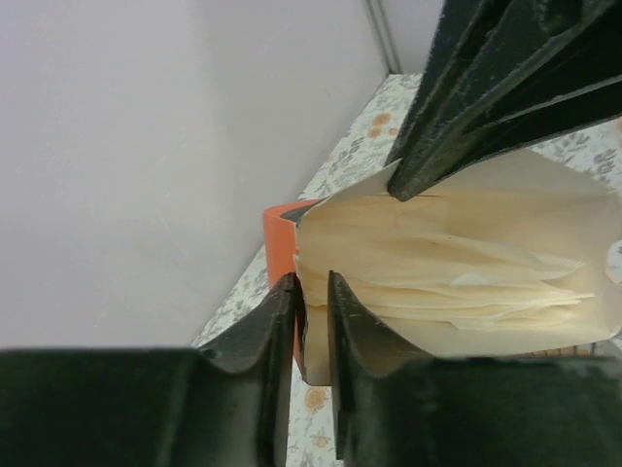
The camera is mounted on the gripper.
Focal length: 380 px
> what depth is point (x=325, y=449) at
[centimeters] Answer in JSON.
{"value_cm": 43.3}
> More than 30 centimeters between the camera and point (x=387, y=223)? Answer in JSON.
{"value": false}
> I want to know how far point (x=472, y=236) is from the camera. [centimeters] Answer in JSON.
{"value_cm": 15.7}
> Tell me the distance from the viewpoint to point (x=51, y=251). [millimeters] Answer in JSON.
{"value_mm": 447}
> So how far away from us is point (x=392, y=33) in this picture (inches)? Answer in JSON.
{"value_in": 32.7}
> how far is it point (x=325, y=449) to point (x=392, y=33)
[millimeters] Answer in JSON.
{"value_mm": 810}
